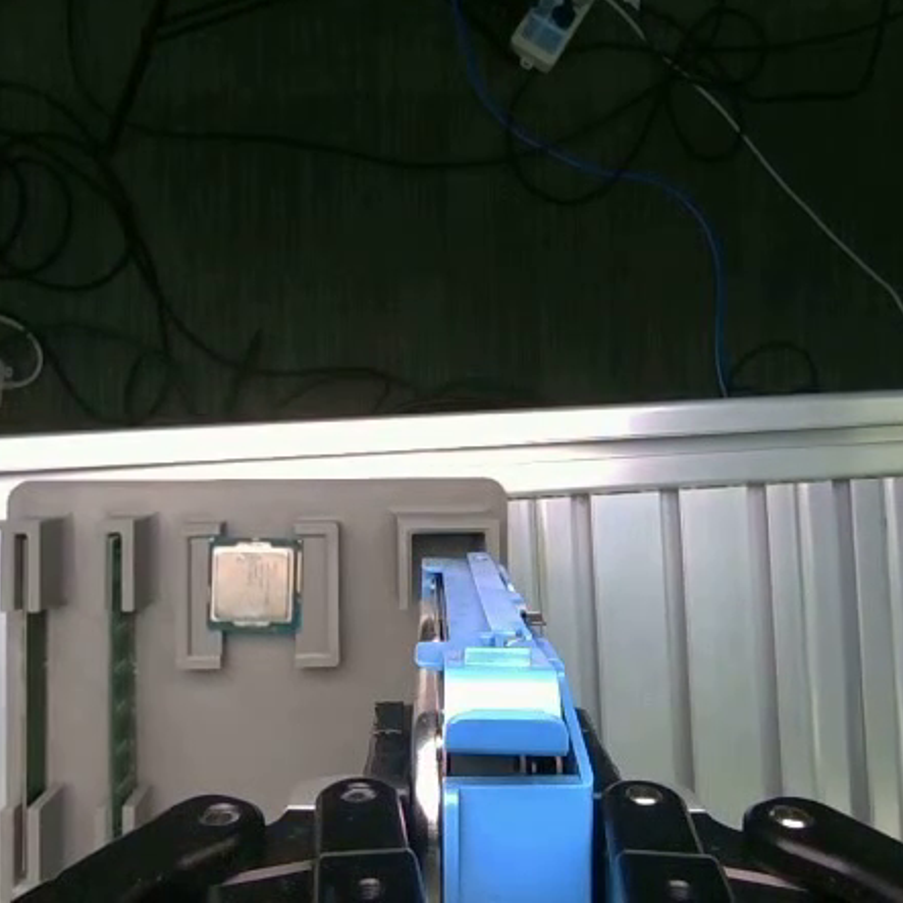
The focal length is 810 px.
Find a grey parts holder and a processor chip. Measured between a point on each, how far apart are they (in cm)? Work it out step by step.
Grey parts holder: pixel (141, 708), depth ≈ 33.2 cm
Processor chip: pixel (255, 581), depth ≈ 32.5 cm
Gap across the image ≈ 7.3 cm
Depth gap = 33.2 - 32.5 = 0.7 cm
Distance = √(gap across the image² + depth gap²) = √(7.3² + 0.7²) = 7.3 cm
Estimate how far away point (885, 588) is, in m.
0.361
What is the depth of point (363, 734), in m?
0.336
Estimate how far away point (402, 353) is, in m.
1.186
